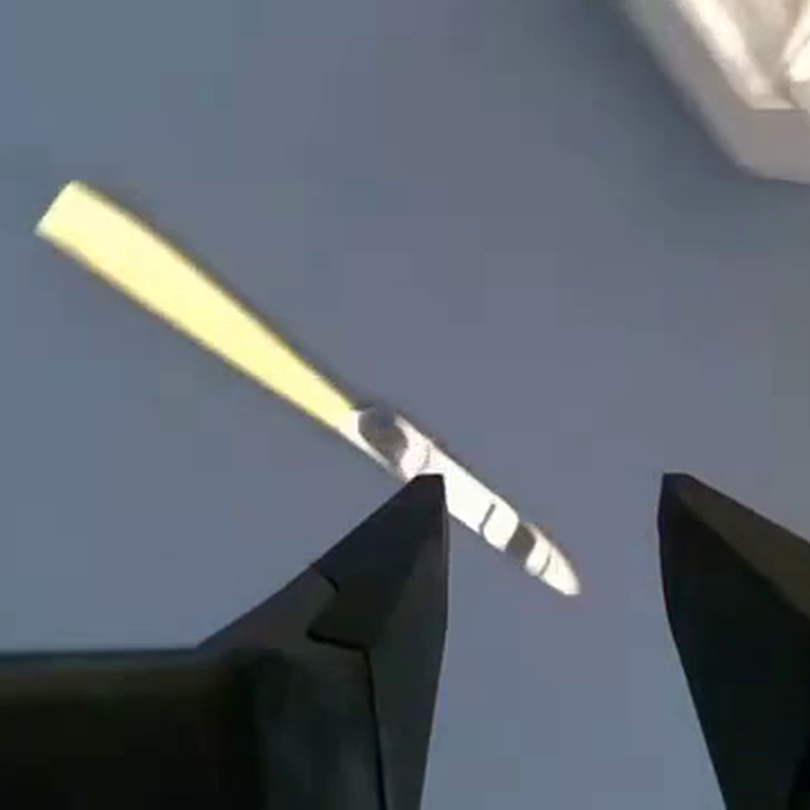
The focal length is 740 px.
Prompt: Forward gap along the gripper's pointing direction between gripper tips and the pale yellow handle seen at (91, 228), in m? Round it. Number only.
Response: 0.14

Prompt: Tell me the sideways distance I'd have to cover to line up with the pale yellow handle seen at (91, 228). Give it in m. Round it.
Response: 0.13 to the left

